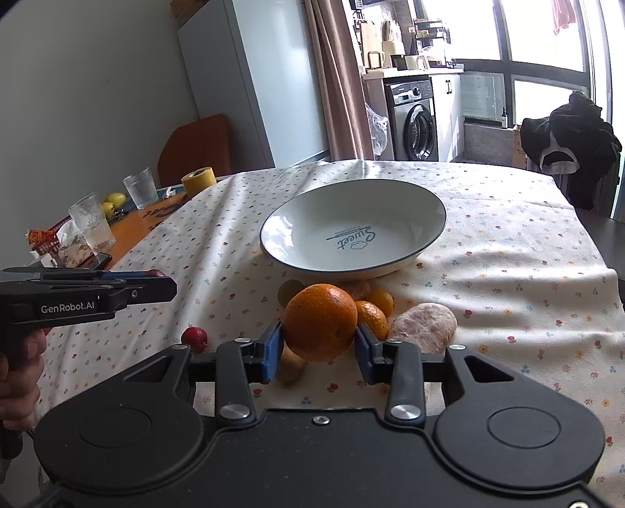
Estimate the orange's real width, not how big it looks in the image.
34mm
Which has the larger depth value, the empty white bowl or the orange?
The empty white bowl
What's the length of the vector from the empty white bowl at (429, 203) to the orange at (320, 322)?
250mm
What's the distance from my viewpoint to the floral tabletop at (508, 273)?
241mm
